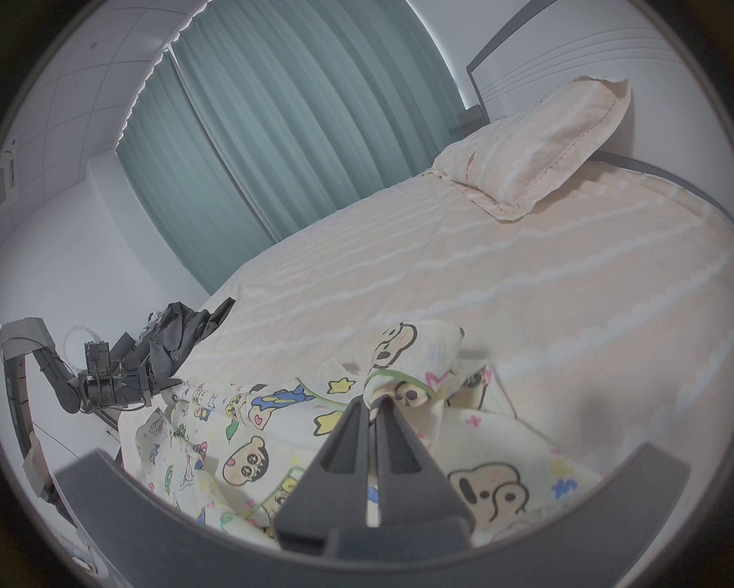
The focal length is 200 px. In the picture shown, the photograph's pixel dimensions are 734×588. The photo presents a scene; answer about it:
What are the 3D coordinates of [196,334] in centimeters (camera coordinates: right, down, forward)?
(-54.3, 12.7, 50.5)

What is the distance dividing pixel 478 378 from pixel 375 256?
0.27 m

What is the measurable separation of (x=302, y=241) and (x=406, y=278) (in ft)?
2.41

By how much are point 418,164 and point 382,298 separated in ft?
4.48

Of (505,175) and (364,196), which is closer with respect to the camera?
(505,175)

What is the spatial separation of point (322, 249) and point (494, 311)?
0.50m

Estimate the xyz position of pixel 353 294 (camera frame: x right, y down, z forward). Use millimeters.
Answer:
(-19, -1, 278)

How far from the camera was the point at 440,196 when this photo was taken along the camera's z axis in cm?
44.4

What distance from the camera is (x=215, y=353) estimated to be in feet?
1.20

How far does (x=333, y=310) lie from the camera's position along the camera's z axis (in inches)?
10.65

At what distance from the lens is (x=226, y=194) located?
4.601 ft

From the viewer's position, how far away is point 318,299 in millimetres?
319

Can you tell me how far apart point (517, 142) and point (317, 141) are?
1.34 meters

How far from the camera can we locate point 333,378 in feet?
0.53

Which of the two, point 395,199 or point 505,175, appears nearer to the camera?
point 505,175

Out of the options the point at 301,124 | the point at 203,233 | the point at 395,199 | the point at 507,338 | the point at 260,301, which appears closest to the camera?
the point at 507,338

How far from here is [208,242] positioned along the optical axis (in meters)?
1.72

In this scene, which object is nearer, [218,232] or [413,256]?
[413,256]

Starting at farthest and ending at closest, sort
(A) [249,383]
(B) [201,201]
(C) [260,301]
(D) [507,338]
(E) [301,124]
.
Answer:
(B) [201,201] > (E) [301,124] > (C) [260,301] > (A) [249,383] > (D) [507,338]

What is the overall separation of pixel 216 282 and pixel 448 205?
2.61 meters

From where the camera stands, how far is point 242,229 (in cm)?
159.2

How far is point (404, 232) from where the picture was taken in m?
0.37

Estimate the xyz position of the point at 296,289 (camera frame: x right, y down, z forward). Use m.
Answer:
(-0.148, -0.010, 0.403)
